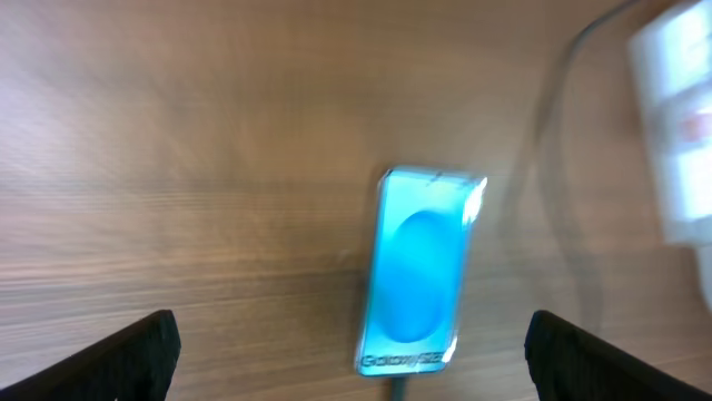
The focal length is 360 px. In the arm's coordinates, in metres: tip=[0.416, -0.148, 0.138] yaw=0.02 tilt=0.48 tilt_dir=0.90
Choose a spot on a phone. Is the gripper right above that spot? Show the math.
Phone: pixel (431, 198)
Where the gripper would land: (285, 235)
Offset right in the image ≈ 0.097 m
Offset up in the image ≈ 0.023 m
Image right, in the arm's axes = (cos(yaw), sin(yaw)) = (cos(0.02), sin(0.02)) = (1.000, 0.020)
Image up, in the arm's axes = (-sin(yaw), cos(yaw)) = (-0.020, 1.000)
Move = offset right × image right + offset up × image up = 0.097 × (1.000, 0.020) + 0.023 × (-0.020, 1.000) = (0.097, 0.025) m
Goal = tip + move = (0.416, -0.148) + (0.097, 0.025) = (0.513, -0.123) m
Length of the move = √(0.097² + 0.025²) = 0.100 m
Lined up (within 0.02 m)? 0.100 ≥ 0.02, so no
